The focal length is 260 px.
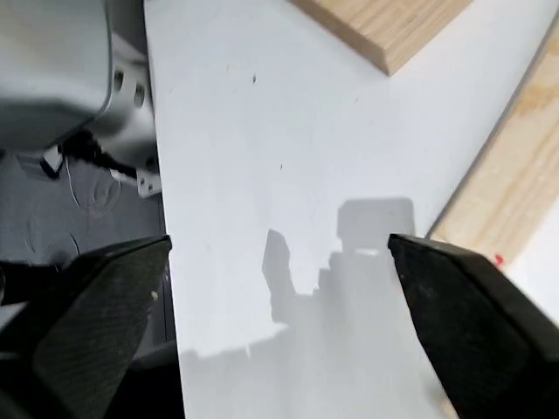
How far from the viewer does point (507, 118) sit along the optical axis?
13.8cm

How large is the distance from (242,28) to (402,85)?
14.0 centimetres

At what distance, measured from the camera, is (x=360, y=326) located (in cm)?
15.9

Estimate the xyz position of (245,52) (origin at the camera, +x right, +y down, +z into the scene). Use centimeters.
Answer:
(-2.7, -13.7, 21.2)

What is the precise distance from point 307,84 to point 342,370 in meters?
0.192

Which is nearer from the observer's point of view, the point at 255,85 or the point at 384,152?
the point at 384,152

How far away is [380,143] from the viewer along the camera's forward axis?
6.48 inches

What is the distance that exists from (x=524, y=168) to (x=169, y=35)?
29.5 centimetres

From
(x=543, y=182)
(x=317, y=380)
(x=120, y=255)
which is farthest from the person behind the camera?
(x=317, y=380)

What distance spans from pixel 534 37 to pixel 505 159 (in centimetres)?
7.0

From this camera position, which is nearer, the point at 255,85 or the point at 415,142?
the point at 415,142

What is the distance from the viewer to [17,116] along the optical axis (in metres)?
0.177

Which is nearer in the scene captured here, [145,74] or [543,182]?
[543,182]

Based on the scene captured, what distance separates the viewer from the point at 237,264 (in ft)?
0.629

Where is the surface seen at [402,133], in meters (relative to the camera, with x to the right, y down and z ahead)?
(0.074, -0.055, 0.160)

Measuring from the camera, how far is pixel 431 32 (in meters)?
0.158

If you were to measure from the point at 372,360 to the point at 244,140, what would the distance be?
17.0 cm

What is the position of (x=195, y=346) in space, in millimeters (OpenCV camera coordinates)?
(-62, 90, 197)

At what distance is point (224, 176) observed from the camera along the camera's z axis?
0.672 feet

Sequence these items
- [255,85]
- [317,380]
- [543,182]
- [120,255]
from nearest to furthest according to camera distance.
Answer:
[120,255], [543,182], [317,380], [255,85]

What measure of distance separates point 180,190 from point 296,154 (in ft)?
0.336

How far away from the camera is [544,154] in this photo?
130 mm

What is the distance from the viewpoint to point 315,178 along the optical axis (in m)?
0.178
